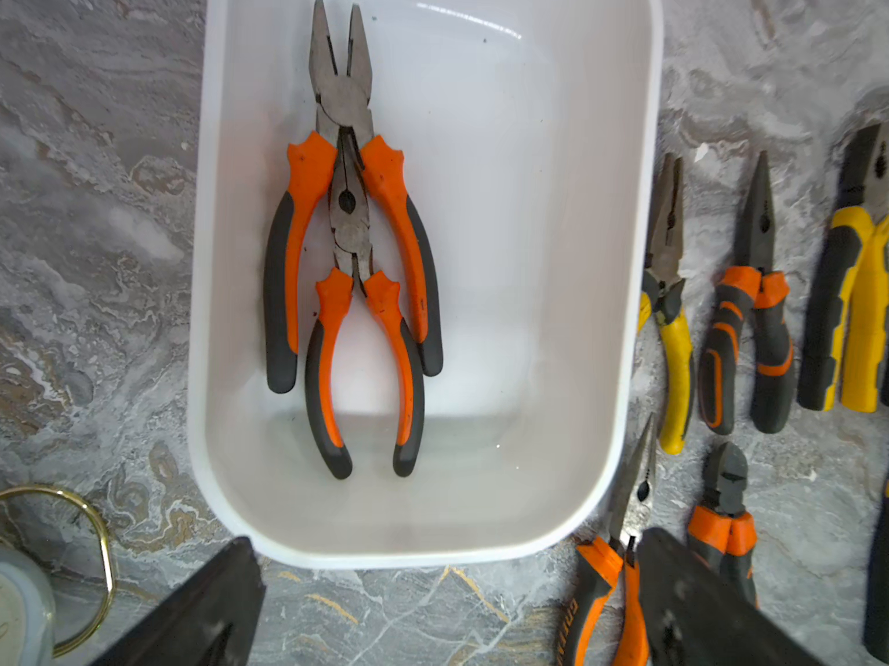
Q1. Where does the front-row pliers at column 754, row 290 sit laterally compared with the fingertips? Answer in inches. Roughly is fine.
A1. right: 7 inches

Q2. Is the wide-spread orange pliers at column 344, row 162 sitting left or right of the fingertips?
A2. left

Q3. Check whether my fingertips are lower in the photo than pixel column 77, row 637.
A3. no

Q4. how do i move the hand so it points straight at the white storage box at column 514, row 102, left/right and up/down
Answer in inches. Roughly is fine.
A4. right: 1 inch, up: 4 inches

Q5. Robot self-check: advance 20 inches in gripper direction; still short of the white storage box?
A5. no

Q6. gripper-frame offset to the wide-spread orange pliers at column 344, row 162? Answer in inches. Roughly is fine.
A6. left: 2 inches, up: 3 inches, forward: 5 inches

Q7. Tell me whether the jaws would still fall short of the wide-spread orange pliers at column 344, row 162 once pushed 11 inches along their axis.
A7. no

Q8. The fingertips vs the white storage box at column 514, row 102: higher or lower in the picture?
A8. lower

